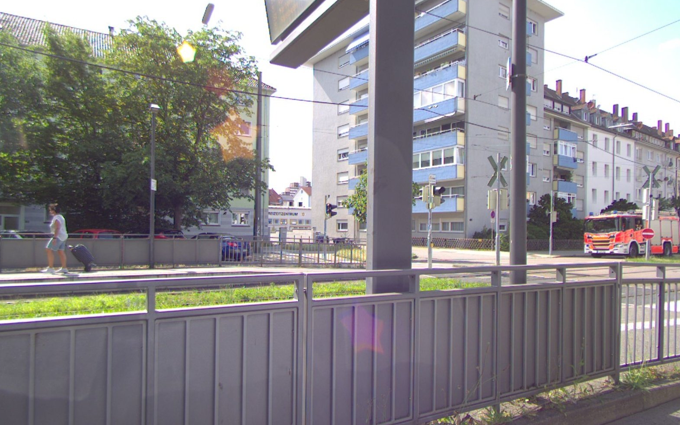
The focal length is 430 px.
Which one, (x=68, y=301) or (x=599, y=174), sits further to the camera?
(x=599, y=174)

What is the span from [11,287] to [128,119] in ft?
59.3

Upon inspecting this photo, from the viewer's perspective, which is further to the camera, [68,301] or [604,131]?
[604,131]

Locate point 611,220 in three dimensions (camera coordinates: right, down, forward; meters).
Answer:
(18.60, 0.54, 30.40)

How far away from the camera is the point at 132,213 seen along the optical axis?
23.5 m

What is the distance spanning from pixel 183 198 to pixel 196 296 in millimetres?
16642

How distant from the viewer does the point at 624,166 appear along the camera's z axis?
60.5 metres

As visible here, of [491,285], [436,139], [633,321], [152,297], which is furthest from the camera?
[436,139]

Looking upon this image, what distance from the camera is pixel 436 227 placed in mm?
39515

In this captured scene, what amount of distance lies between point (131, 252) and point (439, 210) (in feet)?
102

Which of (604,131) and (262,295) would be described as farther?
(604,131)

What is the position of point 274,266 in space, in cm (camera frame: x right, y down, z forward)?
(-188, 149, 1197)

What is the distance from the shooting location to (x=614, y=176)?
5802 centimetres

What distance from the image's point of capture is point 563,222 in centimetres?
3889

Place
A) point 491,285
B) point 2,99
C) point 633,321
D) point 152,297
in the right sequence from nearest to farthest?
point 633,321 < point 152,297 < point 491,285 < point 2,99

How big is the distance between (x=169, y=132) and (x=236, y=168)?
412cm

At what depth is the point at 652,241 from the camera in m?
30.5

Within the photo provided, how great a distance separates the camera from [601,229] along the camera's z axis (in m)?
29.7

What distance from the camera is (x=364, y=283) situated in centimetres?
1082

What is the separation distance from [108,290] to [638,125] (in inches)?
3465

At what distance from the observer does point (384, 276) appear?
12448 mm

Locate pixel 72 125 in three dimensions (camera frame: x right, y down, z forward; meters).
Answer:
(-14.38, -4.51, 22.19)

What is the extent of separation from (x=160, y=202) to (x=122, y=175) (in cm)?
480
